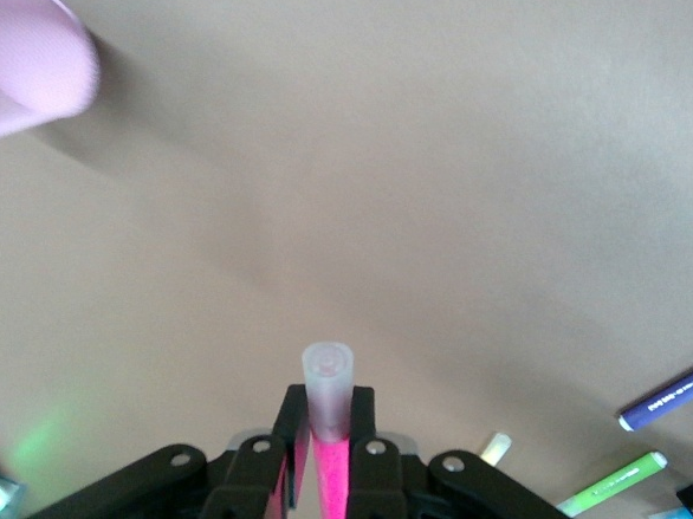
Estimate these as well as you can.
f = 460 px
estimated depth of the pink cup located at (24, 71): 0.308 metres
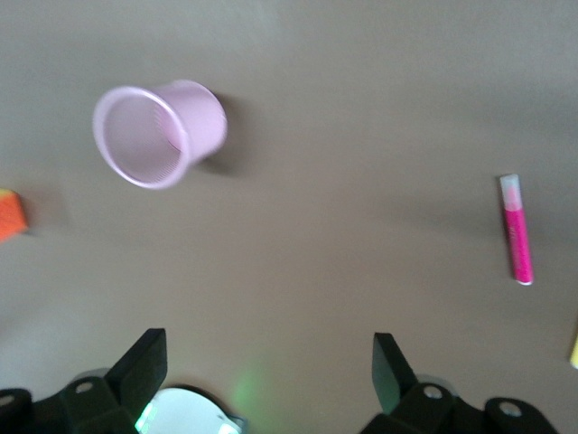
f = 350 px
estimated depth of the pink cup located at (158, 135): 0.396 metres
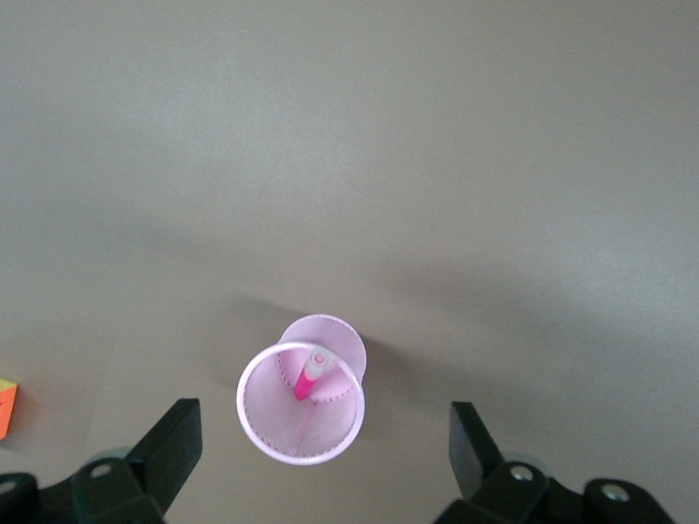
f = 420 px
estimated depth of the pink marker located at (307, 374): 0.293 metres
